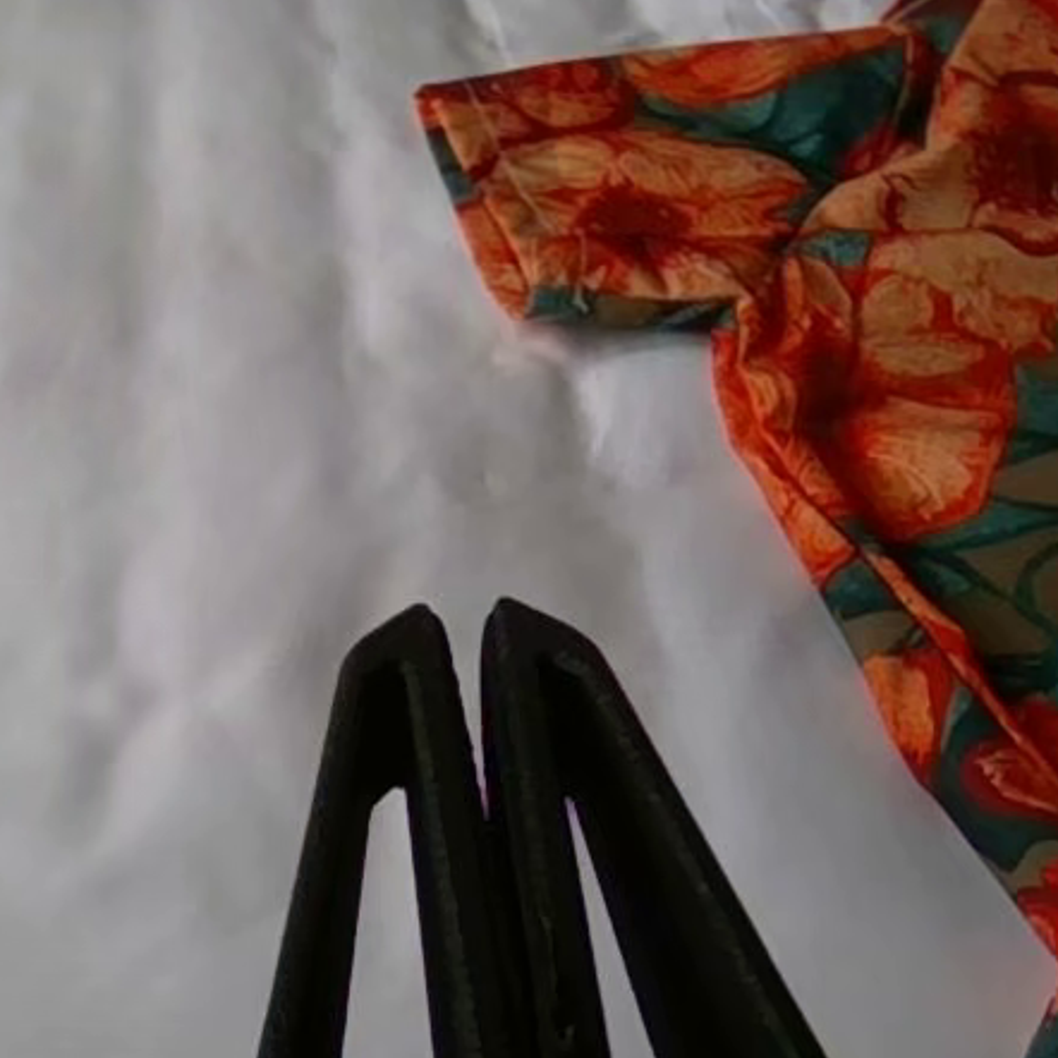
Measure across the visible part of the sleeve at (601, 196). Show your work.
Real span ≈ 13.9 cm
Endpoints: (458, 213), (855, 167)
Span in the image = √((855 − 458)² + (213 − 167)²) = 400 px
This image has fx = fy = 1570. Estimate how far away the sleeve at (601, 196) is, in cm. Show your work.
Depth = focal length × real span / span in the image = 1570 × 13.9 / 400 = 54.6 cm
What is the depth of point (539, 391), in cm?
45.5
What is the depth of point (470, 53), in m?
0.607
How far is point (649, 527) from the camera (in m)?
0.412
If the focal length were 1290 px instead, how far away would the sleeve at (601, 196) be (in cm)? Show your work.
Depth = focal length × real span / span in the image = 1290 × 13.9 / 400 = 44.8 cm
